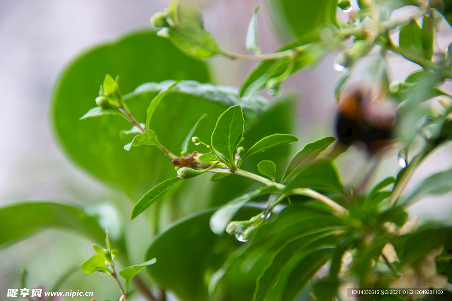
spatial distance the young green leaf at pixel (228, 132) to the cluster of buds at pixel (242, 228)	33 mm
the cluster of buds at pixel (242, 228) len	12 mm
measured depth of the plant stem at pixel (321, 199)	133 mm
length estimate for the young green leaf at pixel (228, 132)	17 mm
the plant stem at pixel (321, 199) physical width	3 mm
